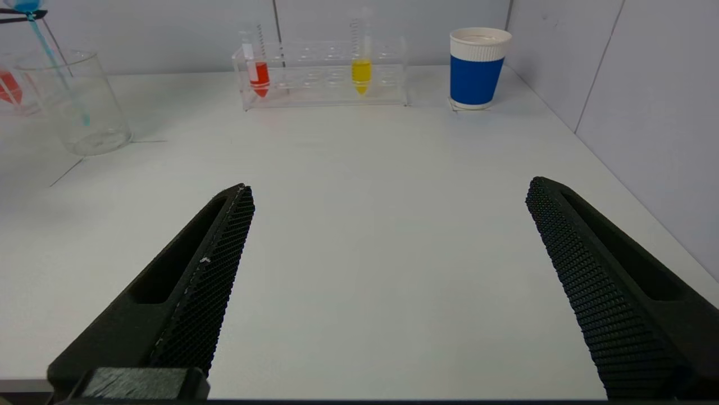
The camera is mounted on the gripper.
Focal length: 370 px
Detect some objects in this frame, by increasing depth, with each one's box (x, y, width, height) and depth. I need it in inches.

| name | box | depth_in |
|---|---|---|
| clear glass beaker | [15, 50, 116, 106] | 15.6 |
| blue paper cup | [450, 28, 62, 82] | 17.7 |
| test tube | [241, 24, 29, 73] | 19.8 |
| test tube | [351, 8, 21, 86] | 19.8 |
| clear test tube rack | [233, 37, 175, 74] | 25.0 |

